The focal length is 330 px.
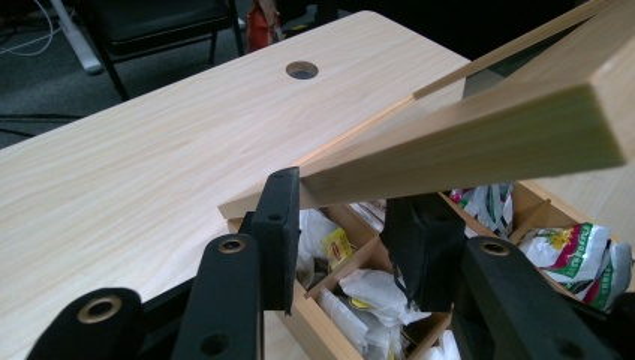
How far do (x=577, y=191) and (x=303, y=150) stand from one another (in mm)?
325

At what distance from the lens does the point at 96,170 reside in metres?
0.350

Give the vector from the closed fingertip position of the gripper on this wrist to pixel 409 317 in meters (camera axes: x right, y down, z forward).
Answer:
(0.047, 0.076, 0.085)

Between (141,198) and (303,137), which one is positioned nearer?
(141,198)

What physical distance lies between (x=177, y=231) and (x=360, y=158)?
278mm

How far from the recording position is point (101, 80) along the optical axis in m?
1.431

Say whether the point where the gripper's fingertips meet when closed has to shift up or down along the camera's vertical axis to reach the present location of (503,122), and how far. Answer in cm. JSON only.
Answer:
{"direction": "up", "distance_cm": 1.6}

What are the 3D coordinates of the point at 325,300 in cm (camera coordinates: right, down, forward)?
(0.5, 7.9, 21.4)

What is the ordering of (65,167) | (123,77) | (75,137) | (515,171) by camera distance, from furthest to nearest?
(123,77)
(75,137)
(65,167)
(515,171)

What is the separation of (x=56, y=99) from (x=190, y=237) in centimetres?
146.1

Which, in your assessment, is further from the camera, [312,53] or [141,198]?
[312,53]

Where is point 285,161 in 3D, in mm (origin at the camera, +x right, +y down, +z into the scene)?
(-38, -22, 378)

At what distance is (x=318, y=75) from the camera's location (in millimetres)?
489

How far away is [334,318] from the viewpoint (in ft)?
0.676

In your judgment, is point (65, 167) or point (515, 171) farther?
point (65, 167)

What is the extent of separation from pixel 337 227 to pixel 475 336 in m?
0.195

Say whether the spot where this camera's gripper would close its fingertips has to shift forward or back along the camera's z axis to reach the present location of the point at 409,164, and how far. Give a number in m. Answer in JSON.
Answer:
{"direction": "back", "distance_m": 0.044}

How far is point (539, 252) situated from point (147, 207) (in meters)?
0.356

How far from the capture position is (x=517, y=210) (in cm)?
28.8

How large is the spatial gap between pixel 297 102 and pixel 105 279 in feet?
0.977

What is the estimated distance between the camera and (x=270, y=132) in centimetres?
40.5

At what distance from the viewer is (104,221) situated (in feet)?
1.027

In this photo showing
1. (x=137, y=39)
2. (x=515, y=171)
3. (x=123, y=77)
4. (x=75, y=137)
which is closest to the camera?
(x=515, y=171)

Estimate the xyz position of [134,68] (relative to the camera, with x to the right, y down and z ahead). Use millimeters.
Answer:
(-842, -513, 1482)

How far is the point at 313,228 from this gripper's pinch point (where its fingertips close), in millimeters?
135

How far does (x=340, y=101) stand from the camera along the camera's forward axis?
0.455 m

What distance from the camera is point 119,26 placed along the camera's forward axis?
93.3 centimetres
